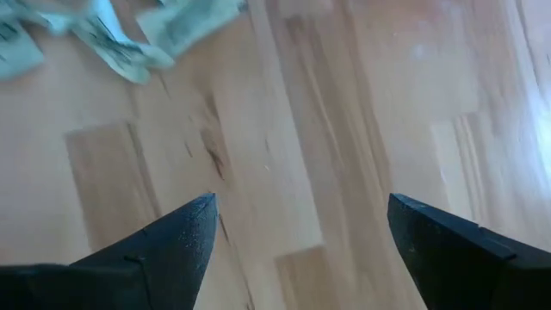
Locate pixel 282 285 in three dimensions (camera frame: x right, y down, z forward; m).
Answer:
(0.002, 0.078, 0.169)

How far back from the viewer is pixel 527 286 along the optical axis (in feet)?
0.177

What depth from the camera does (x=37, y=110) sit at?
6.24 inches

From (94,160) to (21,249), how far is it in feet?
0.203

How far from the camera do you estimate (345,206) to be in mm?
175

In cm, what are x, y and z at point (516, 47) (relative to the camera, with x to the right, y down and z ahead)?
(16.6, -7.6, 19.3)

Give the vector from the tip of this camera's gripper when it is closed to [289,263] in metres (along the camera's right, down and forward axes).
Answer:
(-0.004, 0.047, 0.060)

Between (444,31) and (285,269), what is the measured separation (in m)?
0.189

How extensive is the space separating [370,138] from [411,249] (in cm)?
9.9

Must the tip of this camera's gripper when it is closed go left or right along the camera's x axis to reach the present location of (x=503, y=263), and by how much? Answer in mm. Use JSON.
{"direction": "right", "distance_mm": 37}

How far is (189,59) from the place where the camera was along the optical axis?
169 millimetres

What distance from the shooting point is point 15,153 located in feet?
0.513

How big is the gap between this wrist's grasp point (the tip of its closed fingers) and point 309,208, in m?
0.065

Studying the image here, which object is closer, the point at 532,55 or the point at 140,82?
the point at 140,82

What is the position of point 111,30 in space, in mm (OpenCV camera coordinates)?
(-95, -71, 157)

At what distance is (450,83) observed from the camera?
18.6 cm

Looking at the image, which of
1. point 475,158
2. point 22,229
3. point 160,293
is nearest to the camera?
point 160,293

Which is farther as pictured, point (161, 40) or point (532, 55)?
point (532, 55)

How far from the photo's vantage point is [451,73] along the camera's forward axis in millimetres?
187

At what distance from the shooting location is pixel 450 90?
186 mm

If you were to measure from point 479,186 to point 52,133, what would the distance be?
26.7 cm

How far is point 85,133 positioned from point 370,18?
0.191 m

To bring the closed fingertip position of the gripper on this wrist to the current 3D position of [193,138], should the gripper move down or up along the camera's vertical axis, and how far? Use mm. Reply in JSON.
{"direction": "up", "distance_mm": 29}

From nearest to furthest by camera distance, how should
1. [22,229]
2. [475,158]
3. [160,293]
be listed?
1. [160,293]
2. [22,229]
3. [475,158]

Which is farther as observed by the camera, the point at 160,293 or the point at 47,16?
the point at 47,16

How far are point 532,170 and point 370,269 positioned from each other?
13.2cm

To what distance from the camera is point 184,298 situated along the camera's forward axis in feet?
0.259
